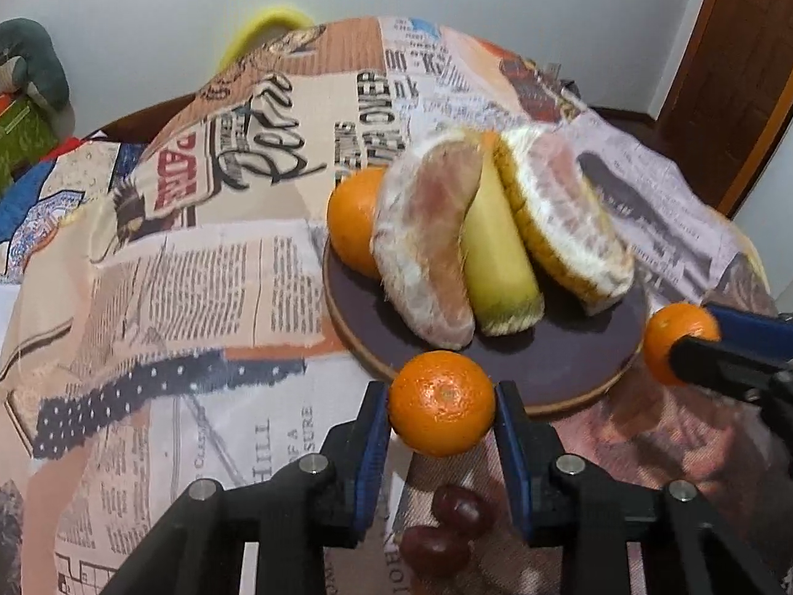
[request] Cropping slivers off the image's upper edge, which object is lost sooner, the orange at <441, 398> or the pale peeled fruit at <567, 231>?
[reply] the pale peeled fruit
[request] Would swinging the camera right bring the newspaper-print cloth at <174, 348> closer to the middle of the image?
[reply] no
[request] Excluding the object nearer the right edge of the view, which one remains, the orange at <441, 398> or the pale peeled fruit at <567, 231>?
[reply] the orange
[request] A vertical line starts at the photo's centre and slides sideways. To reach a side edge without ever crossing the pale peeled fruit at <567, 231>, which way should it slide, right or left?
[reply] left
[request] In a depth map from this camera where larger values mean farther, would the pale peeled fruit at <567, 231> have a larger value than the orange at <441, 398>?
[reply] yes
